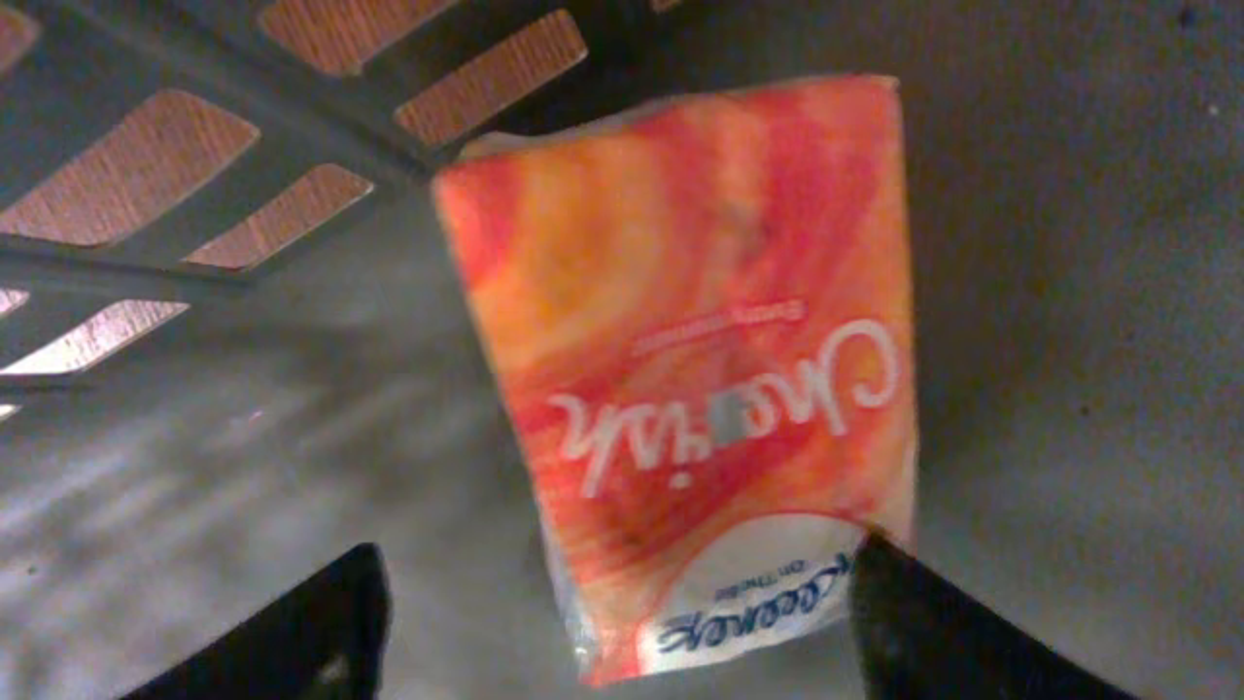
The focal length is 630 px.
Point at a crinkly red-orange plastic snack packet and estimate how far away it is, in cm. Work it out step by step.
Location: (681, 240)
Edge pixels: (517, 433), (911, 317)
Size in pixels = √((911 - 517)² + (433 - 317)²) = 411 px
Physical size ≈ 4.5 cm
Depth = focal length × physical size / size in pixels = 630 × 4.5 / 411 = 6.9 cm
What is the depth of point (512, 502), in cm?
11.1
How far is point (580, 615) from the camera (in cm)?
7.4
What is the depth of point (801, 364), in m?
0.069
